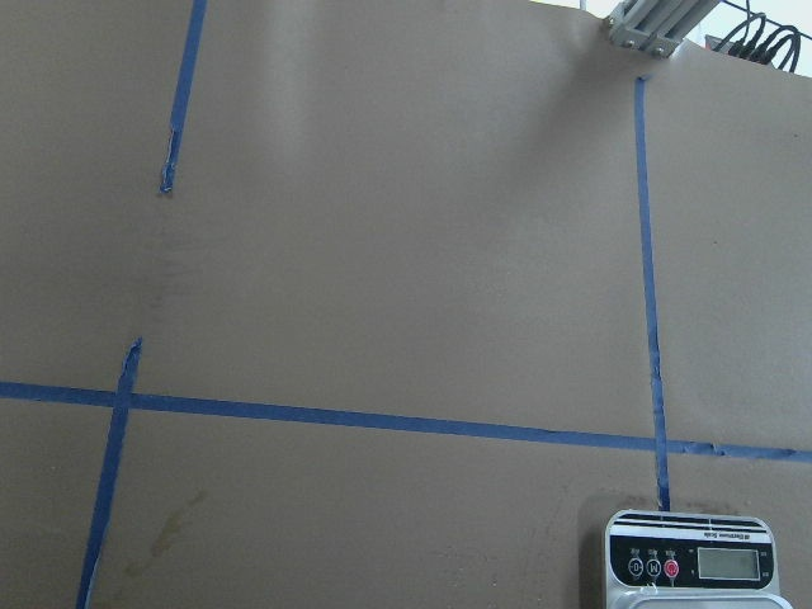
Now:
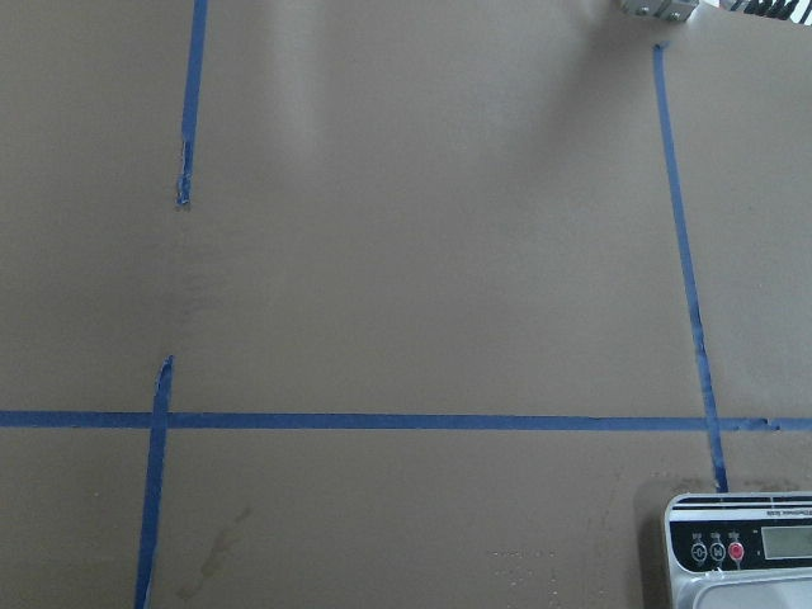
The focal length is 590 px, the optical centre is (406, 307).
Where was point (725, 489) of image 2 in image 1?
[667, 508]
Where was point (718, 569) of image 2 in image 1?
[653, 584]
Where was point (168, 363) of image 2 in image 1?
[136, 345]
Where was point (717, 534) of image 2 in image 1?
[654, 551]
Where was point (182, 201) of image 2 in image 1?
[164, 188]
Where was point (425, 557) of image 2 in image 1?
[372, 553]
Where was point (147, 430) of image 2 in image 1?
[110, 409]
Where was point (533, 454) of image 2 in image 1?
[485, 461]
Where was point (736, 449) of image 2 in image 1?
[681, 471]
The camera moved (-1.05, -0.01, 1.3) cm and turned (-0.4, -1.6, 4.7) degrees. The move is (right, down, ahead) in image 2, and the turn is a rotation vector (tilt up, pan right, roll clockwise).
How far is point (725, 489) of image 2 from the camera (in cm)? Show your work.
Match in image 1: (667, 508)
Lens distortion: small
Without the rotation = (667, 508) rotated by (0.4, 1.6, -4.7) degrees = (702, 483)
Shift in x = 702 − 725 = -23 px
Pixels from centre = 702 − 406 = 296 px
Depth = (focal length × move right − pixels from centre × move ahead) ÷ shift = (590 × (-1.05) − 296 × 1.3) ÷ (-23) = (-619.5 − 384.8) ÷ (-23) = -1004.3 ÷ (-23) = 43.7 cm
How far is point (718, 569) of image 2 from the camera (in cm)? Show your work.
Match in image 1: (653, 584)
Lens distortion: small
Without the rotation = (653, 584) rotated by (0.4, 1.6, -4.7) degrees = (694, 560)
Shift in x = 694 − 718 = -24 px
Pixels from centre = 694 − 406 = 288 px
Depth = (focal length × move right − pixels from centre × move ahead) ÷ shift = (590 × (-1.05) − 288 × 1.3) ÷ (-24) = (-619.5 − 374.4) ÷ (-24) = -993.9 ÷ (-24) = 41.4 cm
